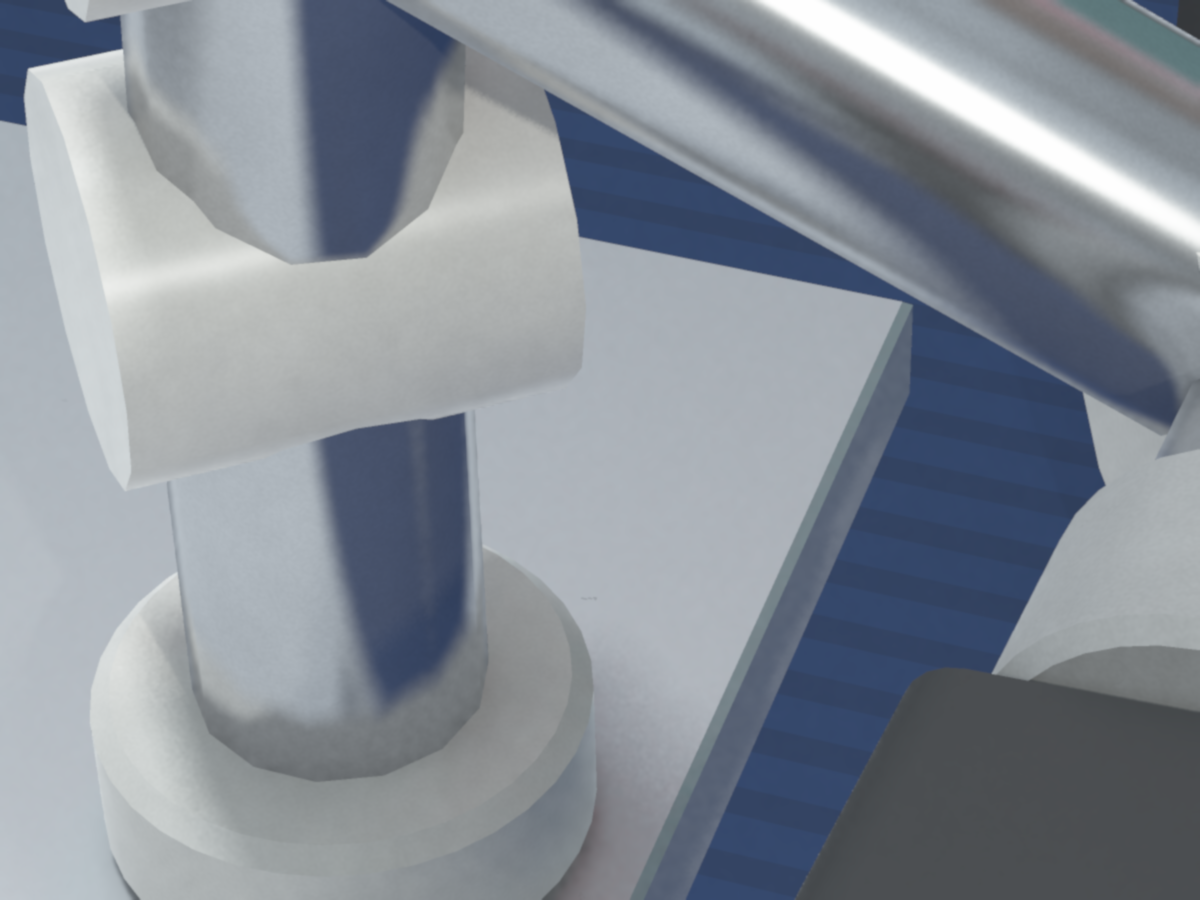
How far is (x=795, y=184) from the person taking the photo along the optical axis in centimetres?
59.8

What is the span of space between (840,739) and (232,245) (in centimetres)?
118.0

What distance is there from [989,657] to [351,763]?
3.709ft

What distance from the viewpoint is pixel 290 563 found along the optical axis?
2.296 feet

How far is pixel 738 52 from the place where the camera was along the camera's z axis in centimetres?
58.5

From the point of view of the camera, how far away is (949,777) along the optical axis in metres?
0.526

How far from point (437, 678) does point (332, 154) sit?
0.436ft

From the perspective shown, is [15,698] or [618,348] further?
[618,348]

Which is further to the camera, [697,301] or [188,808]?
[697,301]

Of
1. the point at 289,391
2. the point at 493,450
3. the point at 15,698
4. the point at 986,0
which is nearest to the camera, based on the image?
the point at 986,0

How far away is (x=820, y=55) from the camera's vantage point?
0.585 meters

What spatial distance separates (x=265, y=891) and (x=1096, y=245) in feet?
0.722

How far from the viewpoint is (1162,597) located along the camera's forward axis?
53.4cm

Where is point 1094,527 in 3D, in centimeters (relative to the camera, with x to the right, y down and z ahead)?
(6.9, 1.1, 56.2)

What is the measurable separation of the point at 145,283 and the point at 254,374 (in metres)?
0.025

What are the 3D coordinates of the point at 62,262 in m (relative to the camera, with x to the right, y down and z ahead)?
(-0.093, -0.032, 0.692)

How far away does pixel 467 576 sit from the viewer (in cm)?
72.5

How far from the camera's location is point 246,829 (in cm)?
72.7

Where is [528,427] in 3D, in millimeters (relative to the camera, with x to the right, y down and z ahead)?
(-15, -5, 863)

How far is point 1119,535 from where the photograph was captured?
553mm

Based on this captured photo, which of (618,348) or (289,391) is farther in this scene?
(618,348)

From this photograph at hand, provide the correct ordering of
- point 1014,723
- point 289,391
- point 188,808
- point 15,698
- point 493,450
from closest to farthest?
point 1014,723 → point 289,391 → point 188,808 → point 15,698 → point 493,450

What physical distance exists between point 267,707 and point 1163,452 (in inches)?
8.02
